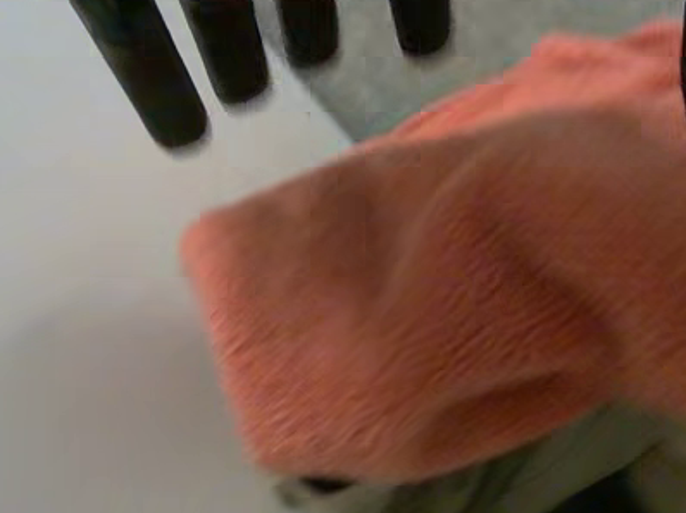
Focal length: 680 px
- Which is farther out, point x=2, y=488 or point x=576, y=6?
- point x=576, y=6
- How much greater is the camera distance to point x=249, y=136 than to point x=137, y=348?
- 12.7 cm
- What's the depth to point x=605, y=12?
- 46.3 cm
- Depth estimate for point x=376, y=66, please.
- 51.0 cm
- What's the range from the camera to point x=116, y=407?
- 30.8 cm
